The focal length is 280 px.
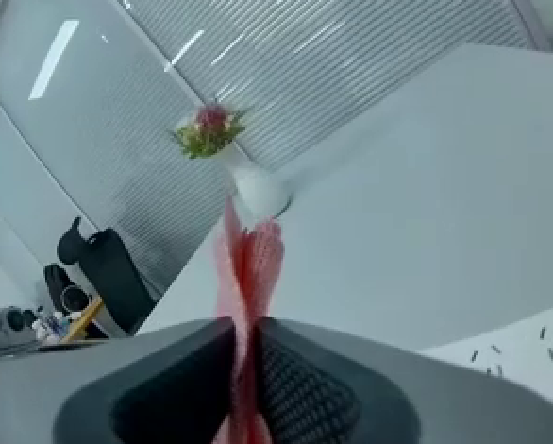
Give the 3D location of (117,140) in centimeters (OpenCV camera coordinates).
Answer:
(-79.5, -39.4, 125.6)

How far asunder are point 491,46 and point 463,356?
744mm

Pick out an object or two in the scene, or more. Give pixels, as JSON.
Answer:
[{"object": "cloth", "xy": [248, 348]}]

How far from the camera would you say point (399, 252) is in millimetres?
322

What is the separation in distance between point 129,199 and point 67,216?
675 mm

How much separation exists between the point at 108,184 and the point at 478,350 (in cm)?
168.5

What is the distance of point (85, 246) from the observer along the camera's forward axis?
1.296 metres

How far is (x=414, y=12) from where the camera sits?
0.727 metres

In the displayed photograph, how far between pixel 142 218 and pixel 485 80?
5.240 ft

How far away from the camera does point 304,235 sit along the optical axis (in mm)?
518

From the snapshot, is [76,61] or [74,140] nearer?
[76,61]

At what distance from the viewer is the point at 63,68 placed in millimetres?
1078

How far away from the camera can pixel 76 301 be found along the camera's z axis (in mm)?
1615

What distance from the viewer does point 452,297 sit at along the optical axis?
233 mm

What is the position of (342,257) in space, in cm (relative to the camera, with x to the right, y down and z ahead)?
(9.0, 5.0, 39.1)

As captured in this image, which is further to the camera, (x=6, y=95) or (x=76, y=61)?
(x=6, y=95)

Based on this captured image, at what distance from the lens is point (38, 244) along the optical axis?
6.613 ft

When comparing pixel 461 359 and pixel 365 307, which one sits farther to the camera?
pixel 365 307
